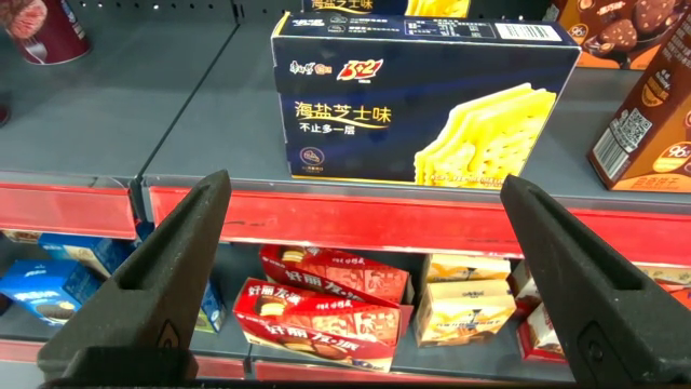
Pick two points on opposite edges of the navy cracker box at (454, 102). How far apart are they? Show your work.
True size ≈ 15.2 cm
Endpoints: (280, 95), (553, 107)
Size in pixels = √((553 - 280)² + (107 - 95)²) = 273 px
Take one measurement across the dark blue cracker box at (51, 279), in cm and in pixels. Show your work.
True size ≈ 8.9 cm
Endpoints: (31, 311), (64, 260)
Size in pixels = √((64 - 31)² + (311 - 260)²) = 61 px
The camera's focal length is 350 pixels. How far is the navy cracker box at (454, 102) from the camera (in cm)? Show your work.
Depth = focal length × true size / size in pixels = 350 × 15.2 / 273 = 19.5 cm
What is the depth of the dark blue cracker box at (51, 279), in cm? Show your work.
Depth = focal length × true size / size in pixels = 350 × 8.9 / 61 = 51.1 cm
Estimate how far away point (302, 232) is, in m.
0.255
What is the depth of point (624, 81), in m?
0.331
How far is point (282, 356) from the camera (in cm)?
54.5
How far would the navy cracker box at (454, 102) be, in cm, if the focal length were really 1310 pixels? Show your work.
Depth = focal length × true size / size in pixels = 1310 × 15.2 / 273 = 72.9 cm
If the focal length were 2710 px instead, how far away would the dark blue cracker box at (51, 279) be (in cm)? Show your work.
Depth = focal length × true size / size in pixels = 2710 × 8.9 / 61 = 395.4 cm
